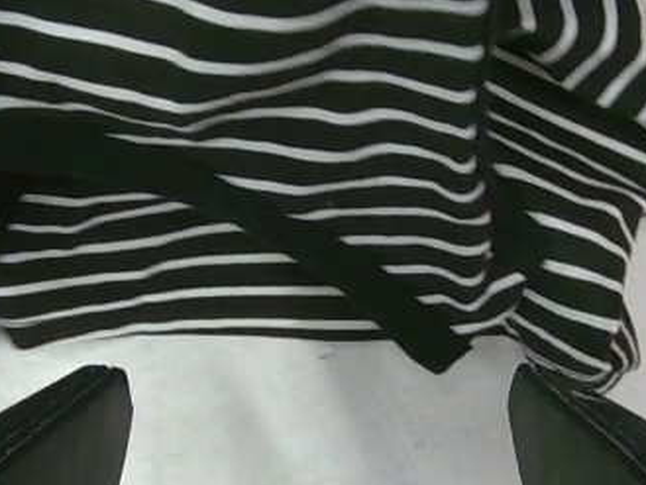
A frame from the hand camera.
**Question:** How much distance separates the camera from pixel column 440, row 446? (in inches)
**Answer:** Roughly 9.0 inches.

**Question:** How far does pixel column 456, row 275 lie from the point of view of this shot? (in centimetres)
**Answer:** About 17.5 centimetres from the camera.

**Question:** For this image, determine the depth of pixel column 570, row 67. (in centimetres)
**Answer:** Depth: 18.5 centimetres.

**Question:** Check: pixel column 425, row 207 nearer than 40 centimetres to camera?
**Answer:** yep

